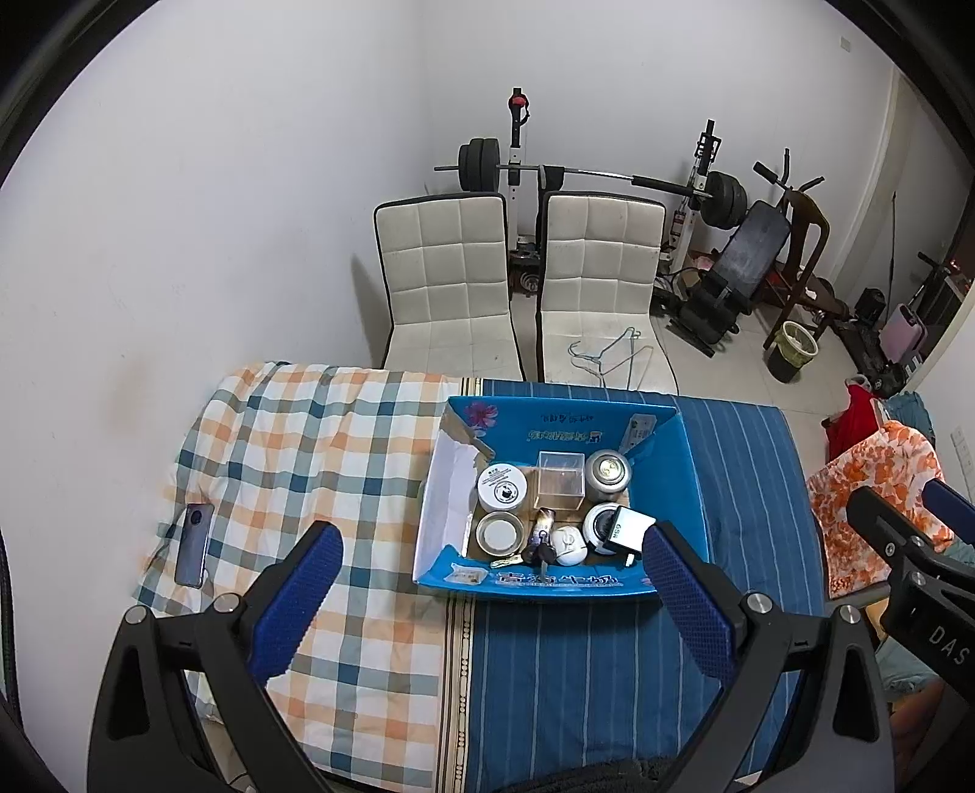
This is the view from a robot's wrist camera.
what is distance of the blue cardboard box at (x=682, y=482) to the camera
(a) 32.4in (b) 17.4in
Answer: b
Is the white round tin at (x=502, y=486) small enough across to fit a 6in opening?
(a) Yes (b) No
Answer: a
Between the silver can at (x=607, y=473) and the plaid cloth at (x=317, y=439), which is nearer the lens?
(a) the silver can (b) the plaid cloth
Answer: a
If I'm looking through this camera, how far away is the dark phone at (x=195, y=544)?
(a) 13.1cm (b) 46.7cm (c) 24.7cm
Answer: b
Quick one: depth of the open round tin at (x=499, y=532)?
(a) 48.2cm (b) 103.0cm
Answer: a
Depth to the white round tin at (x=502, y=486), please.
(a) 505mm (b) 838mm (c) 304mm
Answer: a
